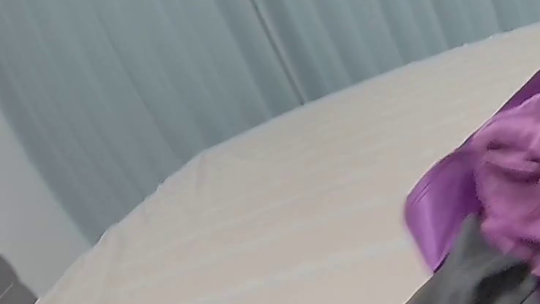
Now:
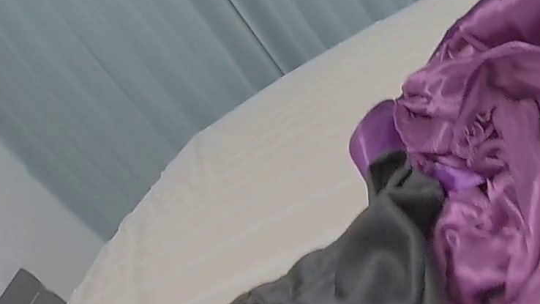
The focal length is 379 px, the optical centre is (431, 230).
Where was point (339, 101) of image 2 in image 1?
[368, 141]
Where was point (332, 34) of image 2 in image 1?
[361, 70]
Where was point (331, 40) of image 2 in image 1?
[360, 75]
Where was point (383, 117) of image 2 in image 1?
[455, 173]
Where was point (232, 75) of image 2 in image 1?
[249, 95]
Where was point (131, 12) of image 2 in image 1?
[158, 14]
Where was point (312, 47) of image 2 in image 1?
[338, 80]
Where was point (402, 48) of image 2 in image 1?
[445, 92]
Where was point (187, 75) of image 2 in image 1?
[204, 89]
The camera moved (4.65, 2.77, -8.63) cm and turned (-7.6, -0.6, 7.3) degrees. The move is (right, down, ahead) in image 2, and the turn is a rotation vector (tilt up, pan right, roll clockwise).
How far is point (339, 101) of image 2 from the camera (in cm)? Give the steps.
Match in image 1: (368, 141)
Lens distortion: too large to triangulate
Depth by eye ≈ 57.6 cm
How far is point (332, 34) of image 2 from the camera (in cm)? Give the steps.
Match in image 1: (361, 70)
Lens distortion: too large to triangulate
Depth by eye ≈ 131.9 cm
